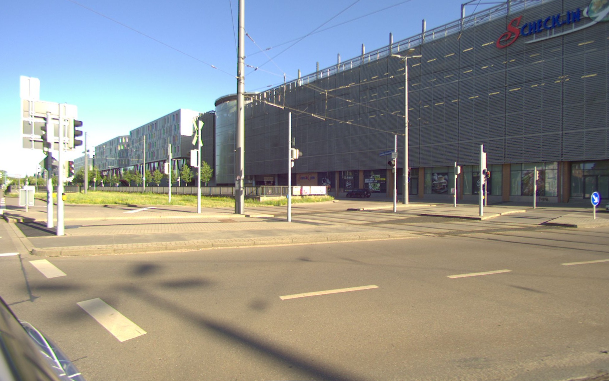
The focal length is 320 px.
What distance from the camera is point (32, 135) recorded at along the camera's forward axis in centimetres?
1430

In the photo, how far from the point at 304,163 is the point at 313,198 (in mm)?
37301

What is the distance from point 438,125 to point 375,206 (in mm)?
29997

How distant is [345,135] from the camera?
55524 millimetres

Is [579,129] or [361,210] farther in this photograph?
[579,129]

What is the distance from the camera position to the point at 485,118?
39.8 metres

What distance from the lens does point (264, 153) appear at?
2959 inches

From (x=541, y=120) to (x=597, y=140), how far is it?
17.5ft

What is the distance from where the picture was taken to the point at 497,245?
7.41m

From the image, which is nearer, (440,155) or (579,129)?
(579,129)

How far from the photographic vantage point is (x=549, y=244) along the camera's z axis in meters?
7.60

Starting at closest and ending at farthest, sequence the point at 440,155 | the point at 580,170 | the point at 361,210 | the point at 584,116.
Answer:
the point at 361,210, the point at 584,116, the point at 580,170, the point at 440,155

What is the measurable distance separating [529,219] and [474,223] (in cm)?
398

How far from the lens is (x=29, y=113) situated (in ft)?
46.5

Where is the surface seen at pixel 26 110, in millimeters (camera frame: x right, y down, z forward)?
(-12227, -3411, 14134)

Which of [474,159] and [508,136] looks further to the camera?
[474,159]

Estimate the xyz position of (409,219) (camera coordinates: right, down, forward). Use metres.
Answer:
(4.33, 1.17, 12.51)

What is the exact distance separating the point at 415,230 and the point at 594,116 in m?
36.0

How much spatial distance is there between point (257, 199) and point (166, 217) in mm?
14526

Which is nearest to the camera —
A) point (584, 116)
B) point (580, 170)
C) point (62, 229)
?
point (62, 229)

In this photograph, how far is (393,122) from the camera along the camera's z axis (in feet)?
160

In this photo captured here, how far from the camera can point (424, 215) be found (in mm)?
14622

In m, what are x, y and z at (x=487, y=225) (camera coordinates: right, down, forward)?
(6.60, 1.23, 11.14)
